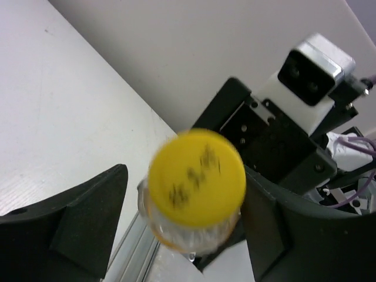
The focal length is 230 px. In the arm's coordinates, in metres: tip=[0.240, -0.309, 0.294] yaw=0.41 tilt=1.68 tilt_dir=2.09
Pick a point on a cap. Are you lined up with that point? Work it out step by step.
Cap: at (197, 176)
Where the gripper would land if it went straight down: (26, 281)
Offset right in the image ≈ -0.018 m (as if seen from straight overhead; perspective puts the point's pixel right of the landing spot)
Offset up in the image ≈ -0.037 m (as if seen from straight overhead; perspective puts the point's pixel above the landing spot)
Image right, in the arm's axes = (cos(yaw), sin(yaw)) = (cos(0.41), sin(0.41)) = (0.917, 0.399)
Image up, in the arm's axes = (-sin(yaw), cos(yaw)) = (-0.399, 0.917)
Move = offset right · image right + offset up · image up = -0.018 · (0.917, 0.399) + (-0.037) · (-0.399, 0.917) = (-0.002, -0.041) m
New position = tip + move = (0.240, -0.309) + (-0.002, -0.041) = (0.238, -0.350) m
Distance to move = √((-0.002)² + (-0.041)²) = 0.041 m
Lined up (within 0.02 m)? 0.041 ≥ 0.02, so no
